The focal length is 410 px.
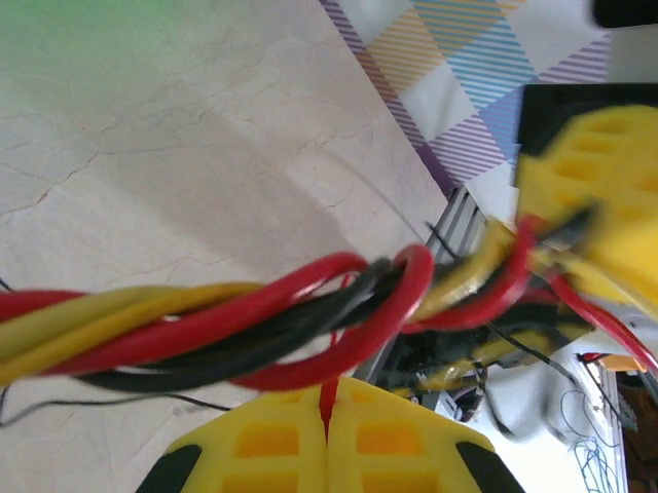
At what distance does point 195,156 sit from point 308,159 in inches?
4.98

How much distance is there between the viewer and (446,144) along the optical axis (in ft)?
2.081

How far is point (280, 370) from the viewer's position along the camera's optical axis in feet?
0.226

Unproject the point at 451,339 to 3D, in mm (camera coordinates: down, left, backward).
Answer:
(87, -123, -384)

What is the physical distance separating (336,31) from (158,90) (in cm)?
32.2

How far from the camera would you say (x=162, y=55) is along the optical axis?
318mm

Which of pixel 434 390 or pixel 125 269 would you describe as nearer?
pixel 125 269

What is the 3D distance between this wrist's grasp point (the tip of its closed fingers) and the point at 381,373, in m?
0.287

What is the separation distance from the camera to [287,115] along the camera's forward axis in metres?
0.401

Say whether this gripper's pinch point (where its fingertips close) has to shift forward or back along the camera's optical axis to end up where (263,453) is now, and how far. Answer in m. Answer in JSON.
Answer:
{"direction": "back", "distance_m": 0.020}

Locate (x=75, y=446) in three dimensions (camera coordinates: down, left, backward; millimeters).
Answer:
(98, 122, -196)

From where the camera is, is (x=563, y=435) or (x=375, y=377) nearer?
(x=375, y=377)

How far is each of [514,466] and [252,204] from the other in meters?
0.426

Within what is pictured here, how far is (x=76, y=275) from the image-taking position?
0.222m

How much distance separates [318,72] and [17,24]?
294 mm

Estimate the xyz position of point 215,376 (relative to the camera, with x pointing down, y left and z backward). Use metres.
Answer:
(0.020, 0.017, -0.064)

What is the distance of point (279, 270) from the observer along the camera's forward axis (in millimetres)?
325

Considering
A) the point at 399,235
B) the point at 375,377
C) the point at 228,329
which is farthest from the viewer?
the point at 399,235

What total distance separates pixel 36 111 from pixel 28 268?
9.8 cm

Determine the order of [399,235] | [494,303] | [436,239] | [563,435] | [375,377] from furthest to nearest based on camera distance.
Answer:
[563,435]
[436,239]
[399,235]
[375,377]
[494,303]

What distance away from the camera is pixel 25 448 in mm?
183

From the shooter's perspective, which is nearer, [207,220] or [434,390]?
[207,220]

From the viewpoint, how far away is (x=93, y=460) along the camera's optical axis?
0.199 metres

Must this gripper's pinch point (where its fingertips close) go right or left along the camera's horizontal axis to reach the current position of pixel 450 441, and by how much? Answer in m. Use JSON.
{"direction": "right", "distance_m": 0.020}

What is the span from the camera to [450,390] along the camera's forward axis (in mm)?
430

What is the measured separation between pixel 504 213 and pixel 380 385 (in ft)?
1.385

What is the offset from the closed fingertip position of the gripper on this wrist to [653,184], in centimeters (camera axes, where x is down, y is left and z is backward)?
(-5.1, -7.9, -0.4)
